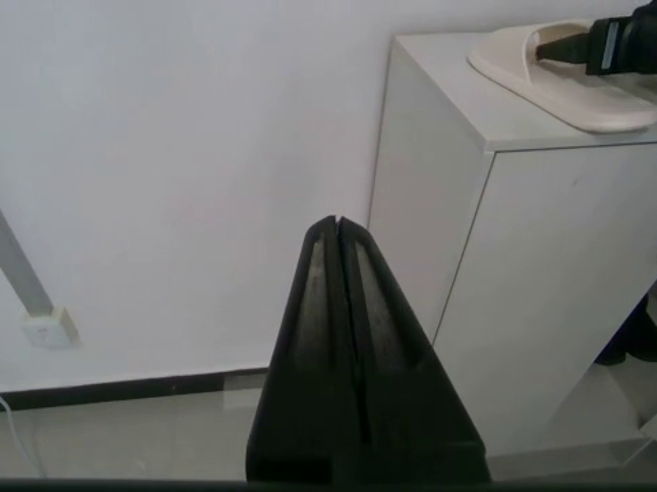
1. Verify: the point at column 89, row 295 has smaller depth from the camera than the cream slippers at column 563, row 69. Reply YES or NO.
NO
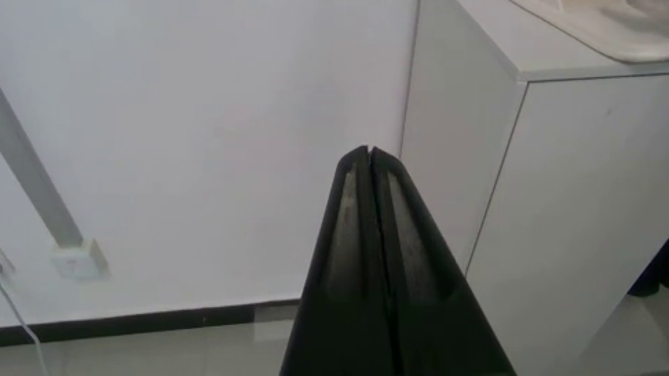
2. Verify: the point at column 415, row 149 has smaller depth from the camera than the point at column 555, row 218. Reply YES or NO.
NO
